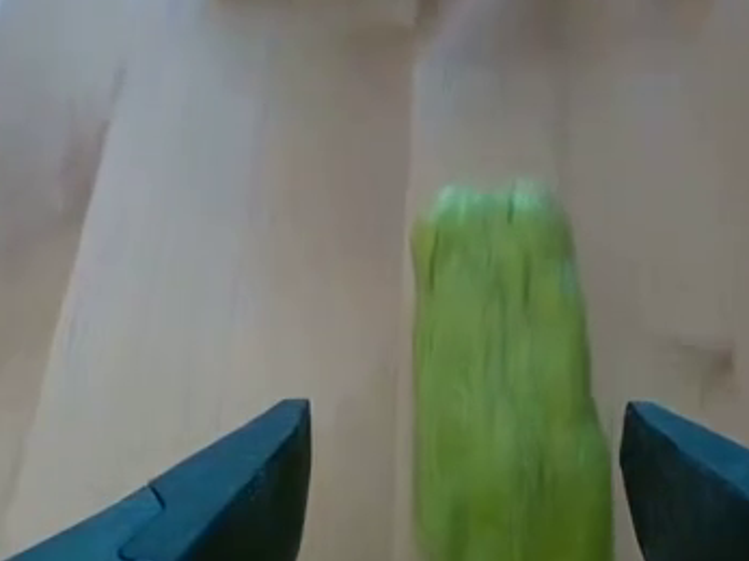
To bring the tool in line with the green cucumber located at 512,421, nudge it right.
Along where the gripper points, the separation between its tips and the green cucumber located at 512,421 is 2.6 cm.
